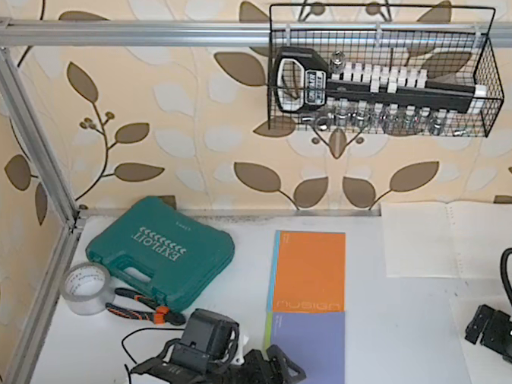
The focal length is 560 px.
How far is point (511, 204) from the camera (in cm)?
123.5
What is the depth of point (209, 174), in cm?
119.6
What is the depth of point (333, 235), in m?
1.187
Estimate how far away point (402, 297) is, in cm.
107.3
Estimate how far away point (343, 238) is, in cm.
118.8
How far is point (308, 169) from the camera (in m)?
1.180
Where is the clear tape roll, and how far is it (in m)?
(88, 287), 1.103 m
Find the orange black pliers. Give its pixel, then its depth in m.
(158, 315), 1.051 m
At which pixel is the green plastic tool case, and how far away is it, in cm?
(151, 249), 110.6 cm
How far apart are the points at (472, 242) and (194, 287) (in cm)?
58.4
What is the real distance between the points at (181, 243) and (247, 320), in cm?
21.1
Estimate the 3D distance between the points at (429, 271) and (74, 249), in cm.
74.7
